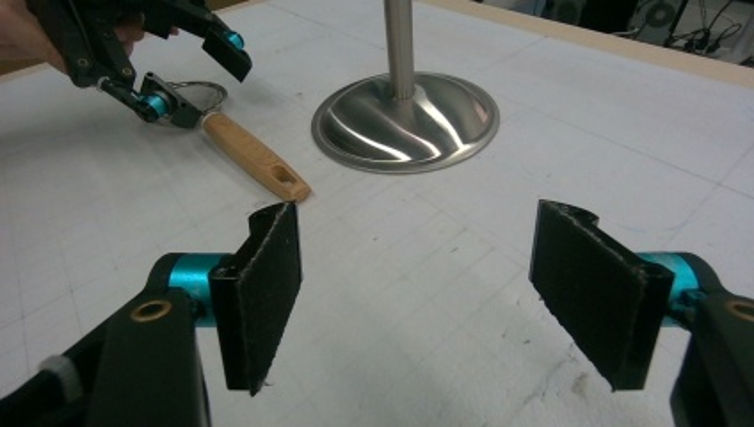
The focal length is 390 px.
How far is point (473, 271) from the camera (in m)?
0.199
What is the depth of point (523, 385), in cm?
15.7
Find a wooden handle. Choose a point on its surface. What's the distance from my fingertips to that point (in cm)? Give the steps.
Where the fingertips would meet: at (407, 235), depth ≈ 11.2 cm
Wooden handle: at (244, 148), depth ≈ 26.9 cm
Ahead = object depth - fingertip depth = 26.9 - 11.2 = 15.7 cm
Right of the fingertips ≈ -10.1 cm
Down from the fingertips ≈ -5.1 cm
Distance = sqrt(ahead^2 + right^2 + down^2) = sqrt(15.7^2 + (-10.1)^2 + (-5.1)^2) = 19.4 cm
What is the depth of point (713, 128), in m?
0.263
